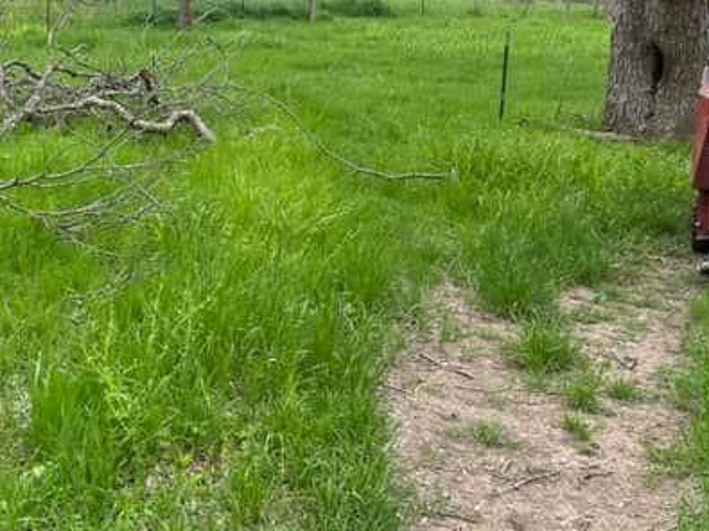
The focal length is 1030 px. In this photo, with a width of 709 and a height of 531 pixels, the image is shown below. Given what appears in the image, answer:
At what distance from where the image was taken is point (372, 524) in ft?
10.1

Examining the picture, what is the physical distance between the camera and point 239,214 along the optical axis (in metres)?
5.41

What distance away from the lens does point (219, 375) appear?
3.80 metres

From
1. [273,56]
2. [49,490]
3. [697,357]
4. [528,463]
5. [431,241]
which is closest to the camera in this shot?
[49,490]

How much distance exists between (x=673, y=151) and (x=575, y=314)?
3.47 metres

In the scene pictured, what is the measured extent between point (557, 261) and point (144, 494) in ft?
10.9

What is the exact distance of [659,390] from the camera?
174 inches

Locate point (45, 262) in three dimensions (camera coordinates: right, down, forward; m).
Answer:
(-1.40, -0.01, 4.58)

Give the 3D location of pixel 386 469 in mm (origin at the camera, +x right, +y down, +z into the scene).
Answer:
(84, 618, 3356)

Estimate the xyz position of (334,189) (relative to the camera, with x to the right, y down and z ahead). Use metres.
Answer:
(-0.13, -0.48, 6.47)

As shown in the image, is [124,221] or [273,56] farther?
[273,56]

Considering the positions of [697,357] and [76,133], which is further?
[76,133]

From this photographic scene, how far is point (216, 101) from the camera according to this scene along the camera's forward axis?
8208mm

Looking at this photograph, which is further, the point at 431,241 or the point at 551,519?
the point at 431,241

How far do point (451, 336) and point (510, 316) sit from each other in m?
0.49

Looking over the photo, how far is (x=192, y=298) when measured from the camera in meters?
4.09

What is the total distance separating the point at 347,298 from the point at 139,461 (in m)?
1.76

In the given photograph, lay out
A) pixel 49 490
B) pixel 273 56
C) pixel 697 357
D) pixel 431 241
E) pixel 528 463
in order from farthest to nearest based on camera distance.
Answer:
1. pixel 273 56
2. pixel 431 241
3. pixel 697 357
4. pixel 528 463
5. pixel 49 490

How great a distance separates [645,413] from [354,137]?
184 inches

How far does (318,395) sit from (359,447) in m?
0.37

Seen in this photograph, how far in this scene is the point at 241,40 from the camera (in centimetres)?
1434

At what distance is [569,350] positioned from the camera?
183 inches

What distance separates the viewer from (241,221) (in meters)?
5.35
